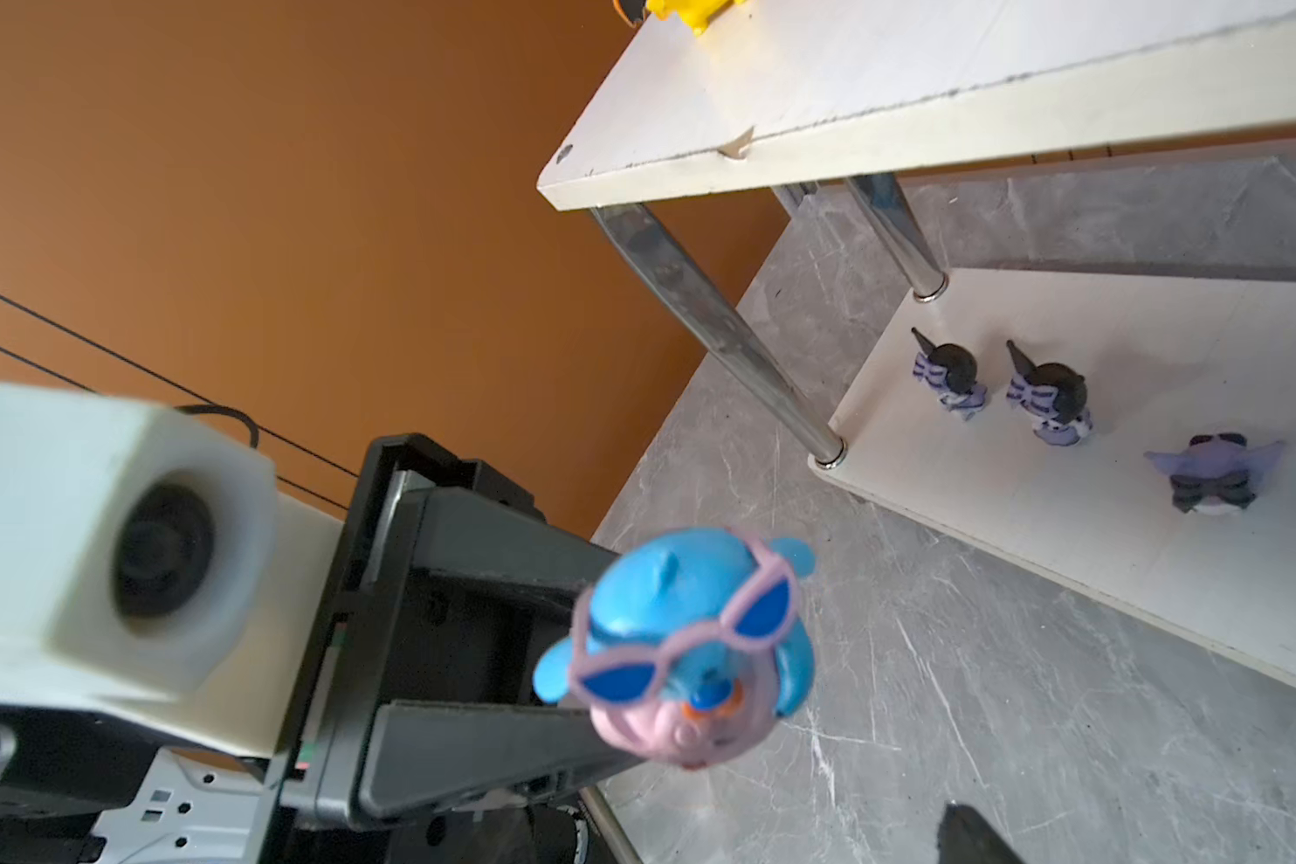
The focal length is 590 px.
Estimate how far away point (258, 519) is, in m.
0.097
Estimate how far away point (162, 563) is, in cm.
8.4
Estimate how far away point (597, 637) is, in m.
0.090
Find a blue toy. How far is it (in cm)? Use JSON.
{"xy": [685, 613], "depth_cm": 8.6}
